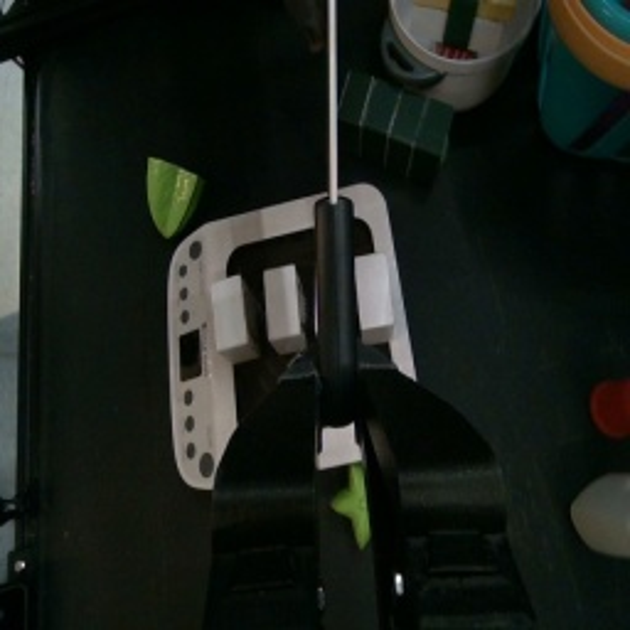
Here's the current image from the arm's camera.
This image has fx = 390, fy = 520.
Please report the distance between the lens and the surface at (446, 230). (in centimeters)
32.6 centimeters.

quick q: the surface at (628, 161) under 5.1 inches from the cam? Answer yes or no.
No.

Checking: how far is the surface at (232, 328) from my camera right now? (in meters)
0.260 meters.

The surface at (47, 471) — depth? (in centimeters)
30.4 centimeters.

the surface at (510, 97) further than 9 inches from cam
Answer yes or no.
Yes.

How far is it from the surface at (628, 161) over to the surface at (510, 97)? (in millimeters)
103 millimeters.

